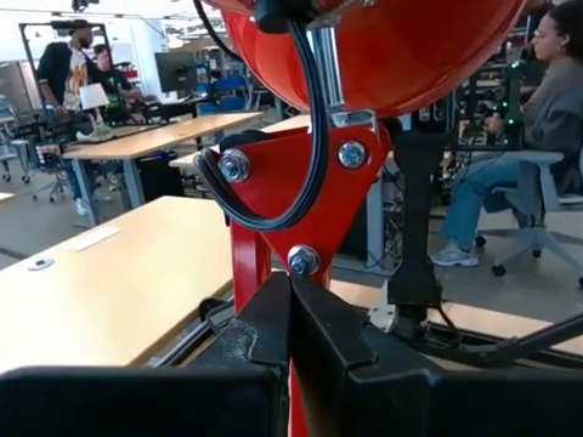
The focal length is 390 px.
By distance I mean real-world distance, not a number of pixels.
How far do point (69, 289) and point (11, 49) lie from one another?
18.766 ft

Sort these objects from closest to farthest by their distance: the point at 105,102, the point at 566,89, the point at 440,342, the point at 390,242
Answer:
the point at 440,342 < the point at 566,89 < the point at 390,242 < the point at 105,102

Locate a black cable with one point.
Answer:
(317, 146)

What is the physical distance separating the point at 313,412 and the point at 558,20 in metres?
2.542

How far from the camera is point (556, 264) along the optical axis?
7.701 ft

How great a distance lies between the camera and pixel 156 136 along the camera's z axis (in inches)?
131.50

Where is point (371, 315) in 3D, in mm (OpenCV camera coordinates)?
(159, 196, 813)

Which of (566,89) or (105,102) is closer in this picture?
(566,89)

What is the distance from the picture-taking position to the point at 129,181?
9.957 ft

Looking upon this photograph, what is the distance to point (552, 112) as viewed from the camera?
6.587ft

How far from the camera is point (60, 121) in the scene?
3349 millimetres

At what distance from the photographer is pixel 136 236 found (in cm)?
136.1

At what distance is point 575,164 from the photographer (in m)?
1.996

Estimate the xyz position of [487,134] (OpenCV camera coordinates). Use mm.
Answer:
(1035, -448, 2181)

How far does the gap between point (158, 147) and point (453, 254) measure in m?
2.163

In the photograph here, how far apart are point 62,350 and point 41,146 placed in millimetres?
3357

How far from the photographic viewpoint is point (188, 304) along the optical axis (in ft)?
3.019
